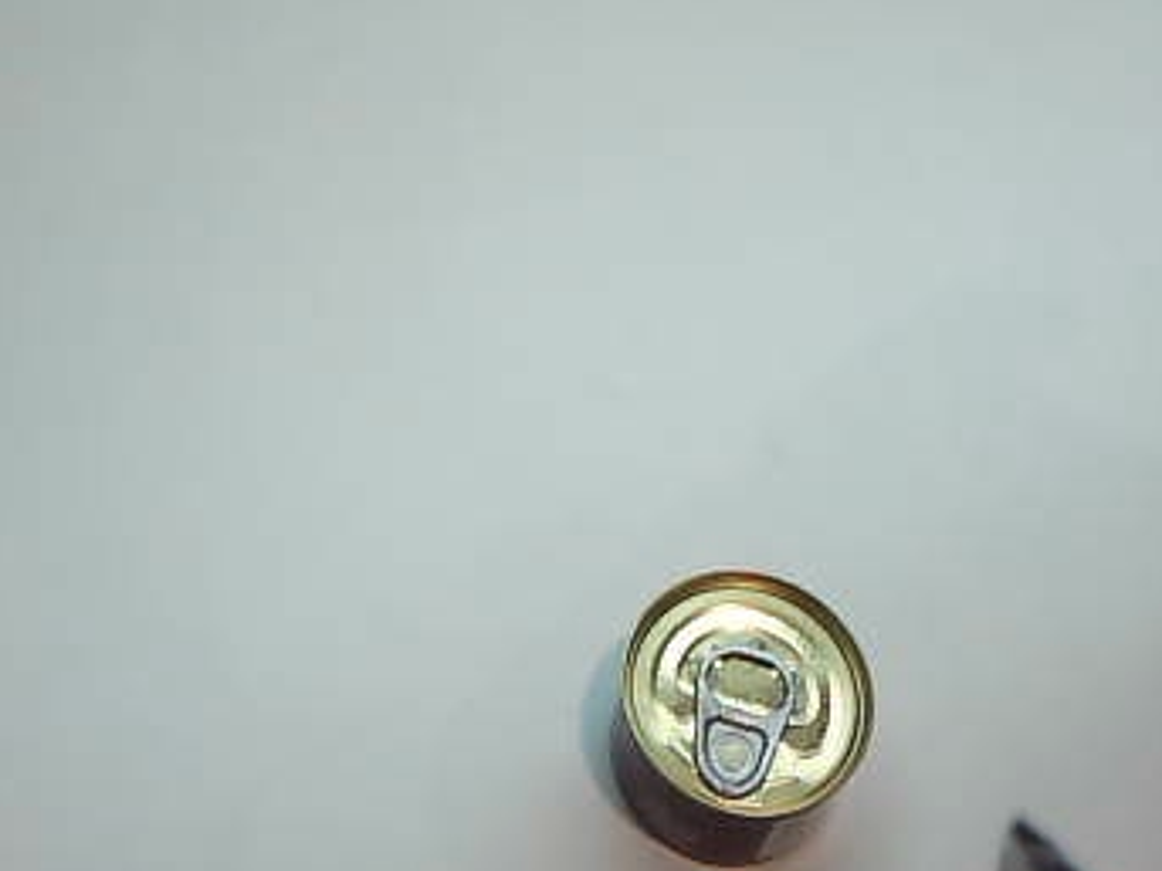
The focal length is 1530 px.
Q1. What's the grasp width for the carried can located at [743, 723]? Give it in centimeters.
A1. The width of the carried can located at [743, 723] is 5.2 centimeters.

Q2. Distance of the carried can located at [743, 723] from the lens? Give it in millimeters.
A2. The distance between the lens and the carried can located at [743, 723] is 325 millimeters.

